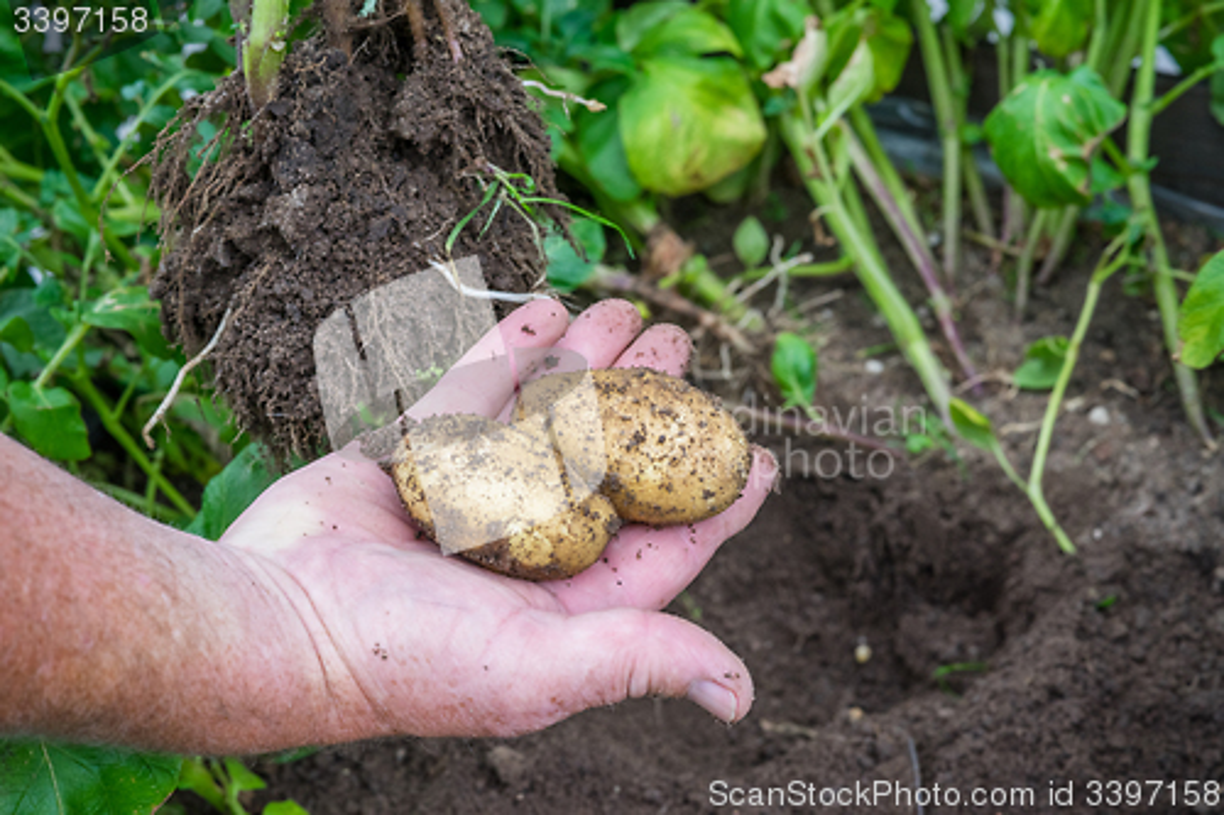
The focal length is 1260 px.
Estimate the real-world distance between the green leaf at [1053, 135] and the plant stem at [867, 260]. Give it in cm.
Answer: 10.4cm
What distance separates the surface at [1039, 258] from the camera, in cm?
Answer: 58.9cm
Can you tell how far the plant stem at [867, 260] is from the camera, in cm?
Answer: 55.6cm
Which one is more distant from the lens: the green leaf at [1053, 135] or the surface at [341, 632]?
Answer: The green leaf at [1053, 135]
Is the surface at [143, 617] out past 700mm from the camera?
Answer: No
